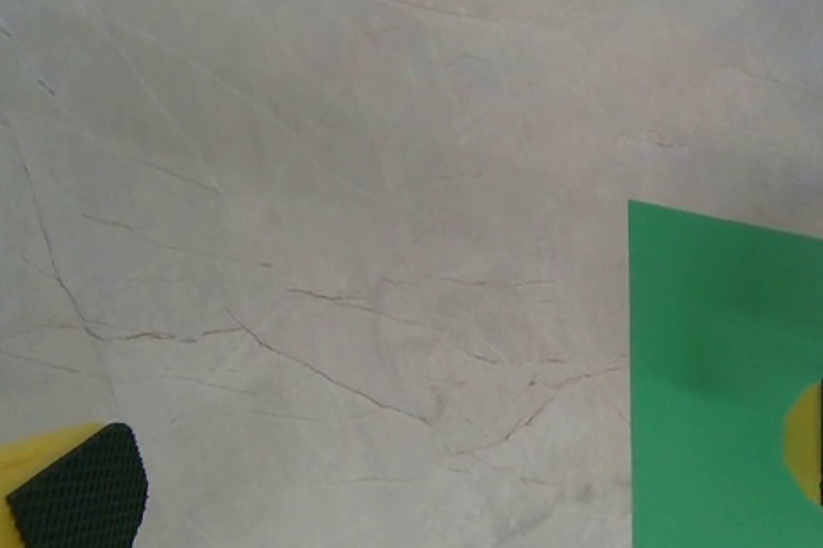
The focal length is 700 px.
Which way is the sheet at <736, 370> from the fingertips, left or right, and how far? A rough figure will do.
right 4 inches
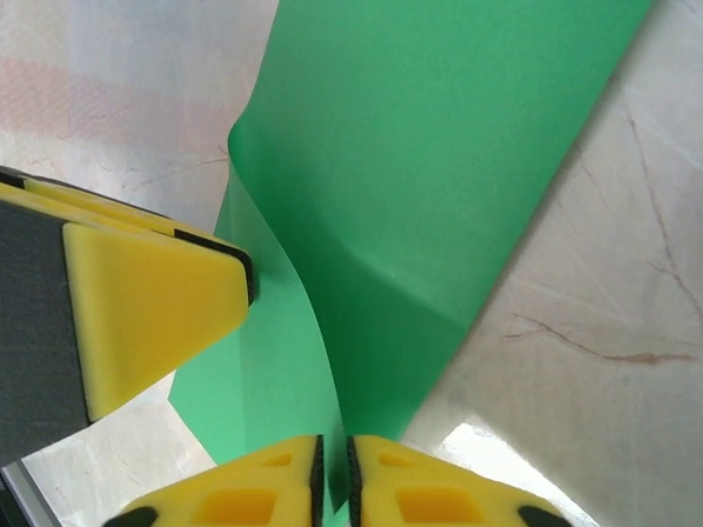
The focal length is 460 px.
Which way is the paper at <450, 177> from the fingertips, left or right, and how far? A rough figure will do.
right 1 inch
